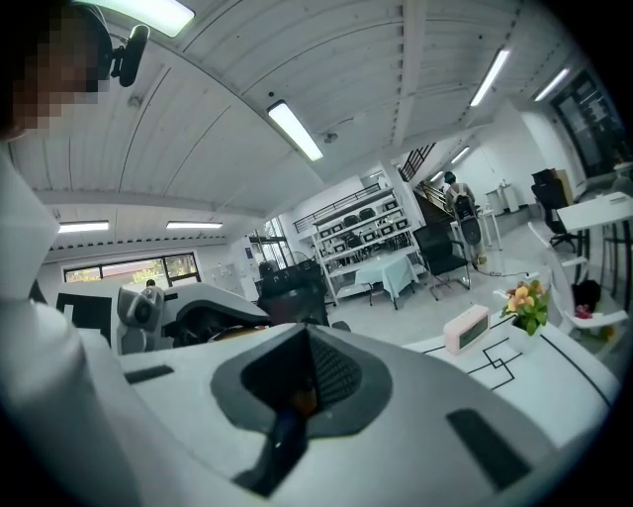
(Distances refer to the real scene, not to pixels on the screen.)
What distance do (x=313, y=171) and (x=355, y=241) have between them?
161.9 cm

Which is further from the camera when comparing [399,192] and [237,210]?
[237,210]

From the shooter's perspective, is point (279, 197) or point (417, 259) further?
point (279, 197)

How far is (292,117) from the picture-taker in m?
1.185

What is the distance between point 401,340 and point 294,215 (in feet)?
14.065

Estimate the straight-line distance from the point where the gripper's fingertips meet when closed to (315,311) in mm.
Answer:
991

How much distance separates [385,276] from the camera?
6.014 ft

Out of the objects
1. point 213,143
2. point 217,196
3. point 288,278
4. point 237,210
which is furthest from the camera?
point 237,210

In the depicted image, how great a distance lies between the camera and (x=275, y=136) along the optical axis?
1708mm

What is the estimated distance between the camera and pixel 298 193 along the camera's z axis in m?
3.605

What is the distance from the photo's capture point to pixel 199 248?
12.266 ft

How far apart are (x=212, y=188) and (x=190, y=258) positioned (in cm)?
263.1

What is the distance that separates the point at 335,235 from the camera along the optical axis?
3.026m

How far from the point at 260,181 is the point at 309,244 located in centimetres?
254.1

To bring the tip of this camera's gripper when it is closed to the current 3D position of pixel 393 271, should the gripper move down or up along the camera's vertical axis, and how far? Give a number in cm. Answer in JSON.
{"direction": "down", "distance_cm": 20.7}

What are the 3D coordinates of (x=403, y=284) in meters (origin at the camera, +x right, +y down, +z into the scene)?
(1.365, 0.457, 1.913)

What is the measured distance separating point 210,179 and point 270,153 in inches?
41.04

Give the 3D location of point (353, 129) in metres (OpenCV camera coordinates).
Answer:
(0.755, -2.046, 2.003)

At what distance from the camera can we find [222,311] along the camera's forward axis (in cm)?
13.1

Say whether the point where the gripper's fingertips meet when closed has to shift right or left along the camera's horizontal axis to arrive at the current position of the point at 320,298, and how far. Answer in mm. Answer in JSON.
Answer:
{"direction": "right", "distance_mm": 100}

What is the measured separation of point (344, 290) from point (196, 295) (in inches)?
129.18

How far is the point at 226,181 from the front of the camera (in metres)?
2.237

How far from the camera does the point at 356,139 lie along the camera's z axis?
2274mm

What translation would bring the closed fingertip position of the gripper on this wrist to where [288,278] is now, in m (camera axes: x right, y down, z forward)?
(-0.133, 0.131, 0.942)

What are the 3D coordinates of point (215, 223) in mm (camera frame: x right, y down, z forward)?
(-1957, -625, 2838)

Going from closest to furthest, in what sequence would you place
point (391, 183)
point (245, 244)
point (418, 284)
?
1. point (418, 284)
2. point (391, 183)
3. point (245, 244)

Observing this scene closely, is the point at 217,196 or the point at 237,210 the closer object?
the point at 217,196
